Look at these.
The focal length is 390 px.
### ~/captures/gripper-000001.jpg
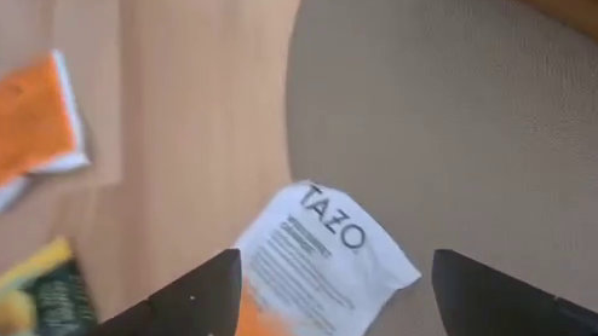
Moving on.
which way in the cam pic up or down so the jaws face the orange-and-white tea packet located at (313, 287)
down
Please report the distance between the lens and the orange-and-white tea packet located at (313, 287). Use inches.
6.4
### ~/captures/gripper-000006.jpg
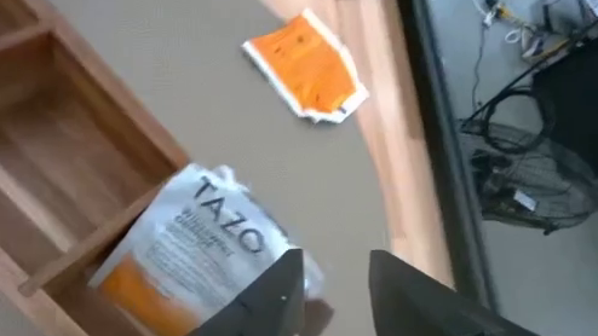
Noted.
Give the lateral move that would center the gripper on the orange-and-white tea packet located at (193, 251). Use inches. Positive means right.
-2.1
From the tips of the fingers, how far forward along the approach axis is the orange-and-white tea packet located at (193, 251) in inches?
1.4
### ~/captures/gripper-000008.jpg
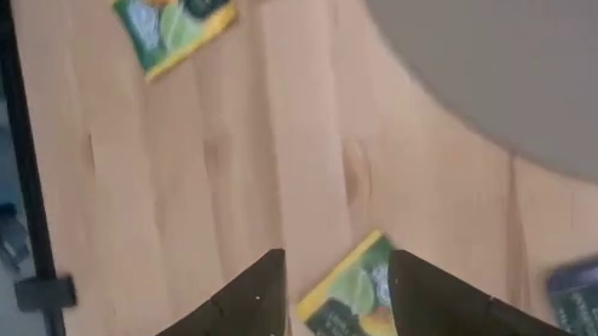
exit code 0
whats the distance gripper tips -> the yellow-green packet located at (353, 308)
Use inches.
5.4
